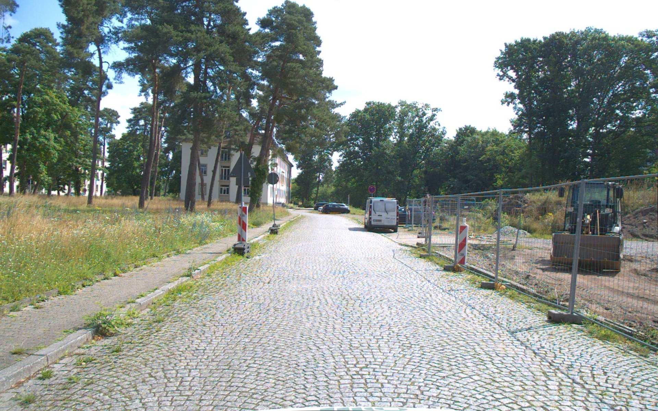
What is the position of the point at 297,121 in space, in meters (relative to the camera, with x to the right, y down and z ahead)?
(-3.41, -7.16, 51.27)

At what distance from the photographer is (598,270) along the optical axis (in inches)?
606

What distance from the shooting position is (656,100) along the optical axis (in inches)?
2897

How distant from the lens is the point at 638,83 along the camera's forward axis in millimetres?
70228

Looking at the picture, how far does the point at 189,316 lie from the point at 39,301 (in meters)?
2.22

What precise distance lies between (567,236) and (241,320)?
12086 millimetres

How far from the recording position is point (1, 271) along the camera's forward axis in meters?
7.67

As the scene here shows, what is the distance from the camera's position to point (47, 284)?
27.3 ft

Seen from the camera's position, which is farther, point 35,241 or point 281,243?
point 281,243

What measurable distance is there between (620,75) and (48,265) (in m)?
80.9

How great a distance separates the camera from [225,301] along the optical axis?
8487mm

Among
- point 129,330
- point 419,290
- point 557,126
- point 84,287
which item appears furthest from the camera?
point 557,126

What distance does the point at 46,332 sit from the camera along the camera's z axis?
245 inches

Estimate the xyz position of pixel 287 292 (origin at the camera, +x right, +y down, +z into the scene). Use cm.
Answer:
(-80, 148, 951)

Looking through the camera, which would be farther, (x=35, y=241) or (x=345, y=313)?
(x=35, y=241)

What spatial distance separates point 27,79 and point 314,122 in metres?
42.4

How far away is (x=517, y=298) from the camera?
971cm

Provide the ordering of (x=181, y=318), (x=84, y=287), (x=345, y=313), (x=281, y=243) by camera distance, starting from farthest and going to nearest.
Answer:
(x=281, y=243), (x=84, y=287), (x=345, y=313), (x=181, y=318)

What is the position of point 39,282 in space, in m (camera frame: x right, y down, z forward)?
(-4.36, 1.12, 8.18)

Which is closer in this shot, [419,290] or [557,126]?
[419,290]

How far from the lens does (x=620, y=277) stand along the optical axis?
46.4 feet

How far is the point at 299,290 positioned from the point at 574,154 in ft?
252

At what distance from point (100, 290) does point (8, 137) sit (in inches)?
2684
